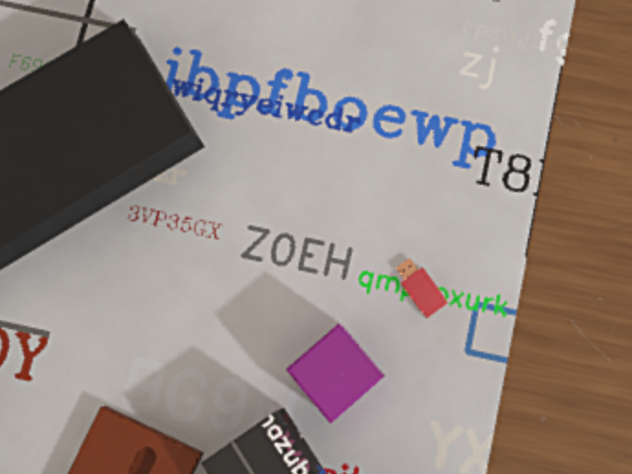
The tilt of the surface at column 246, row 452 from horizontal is 0 degrees.
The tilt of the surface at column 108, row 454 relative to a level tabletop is 0 degrees.
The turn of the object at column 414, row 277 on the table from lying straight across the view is 55 degrees.
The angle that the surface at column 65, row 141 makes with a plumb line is 90 degrees.
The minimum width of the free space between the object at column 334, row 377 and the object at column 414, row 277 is 1.2 inches.
